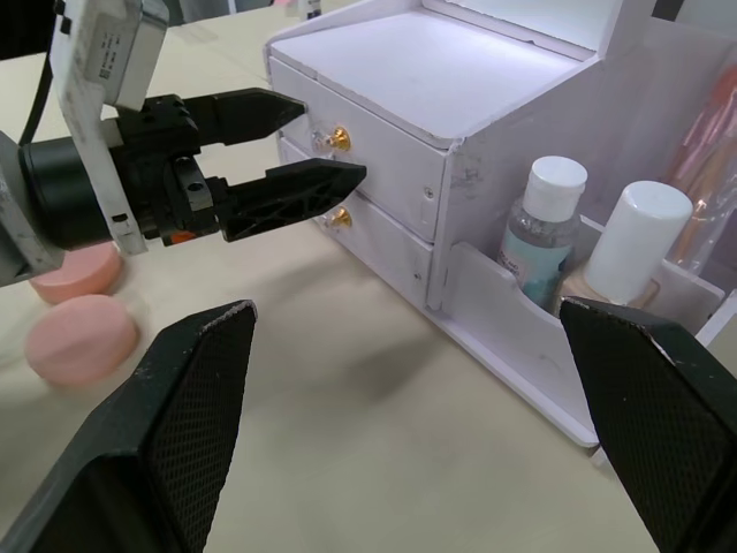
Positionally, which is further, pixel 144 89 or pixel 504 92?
pixel 504 92

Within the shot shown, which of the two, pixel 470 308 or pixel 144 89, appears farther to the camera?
pixel 470 308

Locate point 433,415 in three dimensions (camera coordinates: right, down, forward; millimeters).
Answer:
(33, 76, 235)

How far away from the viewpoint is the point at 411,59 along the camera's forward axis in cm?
25.5

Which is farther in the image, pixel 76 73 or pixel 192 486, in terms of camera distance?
pixel 76 73

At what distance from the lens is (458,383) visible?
0.818ft

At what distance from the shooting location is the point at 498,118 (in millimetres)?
195

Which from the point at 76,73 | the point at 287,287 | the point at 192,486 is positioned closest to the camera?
the point at 192,486

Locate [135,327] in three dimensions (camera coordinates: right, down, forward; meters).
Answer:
(-0.142, 0.035, 0.274)

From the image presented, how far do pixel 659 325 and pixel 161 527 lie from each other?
0.081 metres

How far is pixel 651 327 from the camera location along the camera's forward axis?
0.242 feet

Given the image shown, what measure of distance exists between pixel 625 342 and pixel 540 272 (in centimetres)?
13.8

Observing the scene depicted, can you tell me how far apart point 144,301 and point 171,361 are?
0.818ft

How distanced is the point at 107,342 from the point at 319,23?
0.232 m

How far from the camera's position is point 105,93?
15.8cm

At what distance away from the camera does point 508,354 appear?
0.778ft

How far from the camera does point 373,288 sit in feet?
0.975

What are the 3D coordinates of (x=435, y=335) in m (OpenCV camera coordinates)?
(0.040, 0.039, 0.271)

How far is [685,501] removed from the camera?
6.4 cm

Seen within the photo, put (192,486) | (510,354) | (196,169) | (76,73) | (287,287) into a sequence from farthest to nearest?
(287,287), (510,354), (196,169), (76,73), (192,486)

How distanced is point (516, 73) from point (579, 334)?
0.626 ft

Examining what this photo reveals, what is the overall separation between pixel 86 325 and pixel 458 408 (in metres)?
0.222

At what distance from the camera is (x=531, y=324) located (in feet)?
0.699
